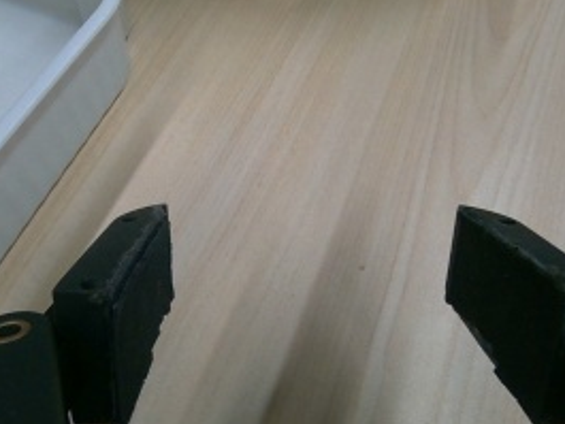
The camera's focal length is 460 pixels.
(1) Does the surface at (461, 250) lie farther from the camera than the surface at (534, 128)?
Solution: nope
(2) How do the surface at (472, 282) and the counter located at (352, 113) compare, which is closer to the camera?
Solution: surface at (472, 282)
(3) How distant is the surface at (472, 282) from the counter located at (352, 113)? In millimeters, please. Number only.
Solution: 96
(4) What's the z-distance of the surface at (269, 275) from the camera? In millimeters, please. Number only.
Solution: 145
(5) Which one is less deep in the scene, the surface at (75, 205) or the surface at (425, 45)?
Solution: surface at (75, 205)
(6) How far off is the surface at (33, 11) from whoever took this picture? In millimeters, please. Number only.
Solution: 179
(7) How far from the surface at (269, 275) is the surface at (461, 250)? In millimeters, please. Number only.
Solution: 64
